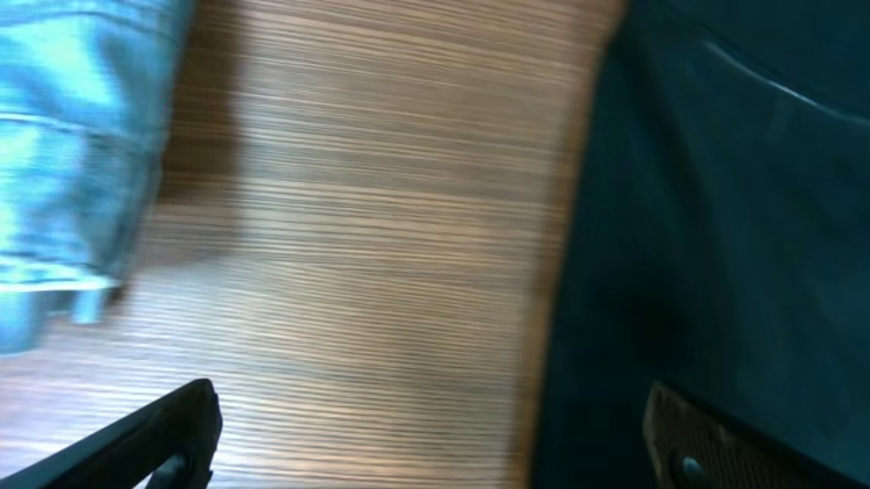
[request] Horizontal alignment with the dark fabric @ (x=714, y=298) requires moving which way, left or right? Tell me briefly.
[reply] Right.
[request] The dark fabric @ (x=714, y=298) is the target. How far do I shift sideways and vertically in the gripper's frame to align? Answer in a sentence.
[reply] Aligning the claw with the dark fabric @ (x=714, y=298) in the gripper frame takes 0.149 m to the right and 0.055 m down.
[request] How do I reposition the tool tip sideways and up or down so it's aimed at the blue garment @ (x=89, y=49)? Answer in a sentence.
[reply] I'd say 0.099 m to the left and 0.068 m up.
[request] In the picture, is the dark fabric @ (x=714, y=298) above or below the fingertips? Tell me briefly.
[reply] The dark fabric @ (x=714, y=298) appears above the fingertips in the picture.
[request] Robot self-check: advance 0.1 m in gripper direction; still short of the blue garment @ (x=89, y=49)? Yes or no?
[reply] No.
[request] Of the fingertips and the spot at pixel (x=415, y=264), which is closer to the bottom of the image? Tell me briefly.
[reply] The fingertips are closer to the bottom edge than the spot at pixel (x=415, y=264).
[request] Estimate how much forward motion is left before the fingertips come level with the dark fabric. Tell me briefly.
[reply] Approx. 0.127 m.
